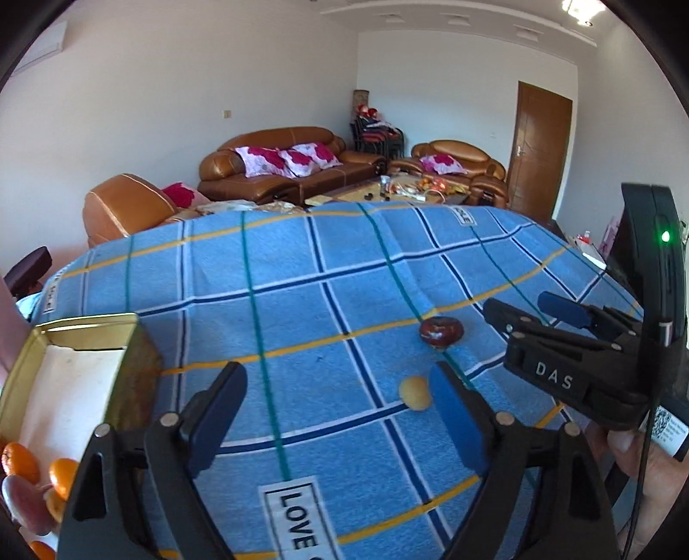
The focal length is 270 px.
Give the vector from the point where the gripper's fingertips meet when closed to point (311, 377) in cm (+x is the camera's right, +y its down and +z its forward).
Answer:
(-1.9, 3.0, 6.8)

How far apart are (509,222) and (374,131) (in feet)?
11.547

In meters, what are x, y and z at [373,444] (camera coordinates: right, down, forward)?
(0.025, 0.099, 0.153)

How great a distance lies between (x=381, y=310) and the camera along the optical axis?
25.7 centimetres

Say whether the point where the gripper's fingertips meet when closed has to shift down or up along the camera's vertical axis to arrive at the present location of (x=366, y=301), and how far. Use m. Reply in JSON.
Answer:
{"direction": "up", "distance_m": 0.028}

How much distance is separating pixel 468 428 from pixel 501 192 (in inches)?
126.75

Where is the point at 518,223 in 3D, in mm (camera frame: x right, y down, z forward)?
(303, -119, 353)

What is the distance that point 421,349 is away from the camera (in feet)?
0.723

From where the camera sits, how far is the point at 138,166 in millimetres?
1540

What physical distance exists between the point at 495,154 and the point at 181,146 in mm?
3862

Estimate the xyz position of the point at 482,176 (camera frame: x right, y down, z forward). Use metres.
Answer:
(1.808, -1.471, 2.677)

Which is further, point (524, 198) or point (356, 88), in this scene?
point (356, 88)

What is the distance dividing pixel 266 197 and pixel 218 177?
61.5 centimetres

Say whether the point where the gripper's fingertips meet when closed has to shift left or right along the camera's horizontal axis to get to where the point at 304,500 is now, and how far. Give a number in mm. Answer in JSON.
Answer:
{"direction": "left", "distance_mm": 19}

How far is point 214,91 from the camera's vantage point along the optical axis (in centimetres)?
175.5

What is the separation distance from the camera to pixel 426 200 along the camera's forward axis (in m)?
1.535

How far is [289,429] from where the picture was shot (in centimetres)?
16.2

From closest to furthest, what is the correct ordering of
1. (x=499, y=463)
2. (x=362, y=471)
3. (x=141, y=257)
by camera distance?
(x=499, y=463) < (x=362, y=471) < (x=141, y=257)

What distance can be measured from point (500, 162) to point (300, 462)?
13.530 feet

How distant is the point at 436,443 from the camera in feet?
0.495

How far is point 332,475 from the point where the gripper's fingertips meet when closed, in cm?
7.8

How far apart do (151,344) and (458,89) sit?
426.9 cm

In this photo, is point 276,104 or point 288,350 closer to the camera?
point 288,350

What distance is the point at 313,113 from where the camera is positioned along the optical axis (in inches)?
113.98

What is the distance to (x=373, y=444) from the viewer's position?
15.4 centimetres

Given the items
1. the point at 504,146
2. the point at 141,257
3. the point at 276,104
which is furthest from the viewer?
the point at 504,146

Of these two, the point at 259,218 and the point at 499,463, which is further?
the point at 259,218
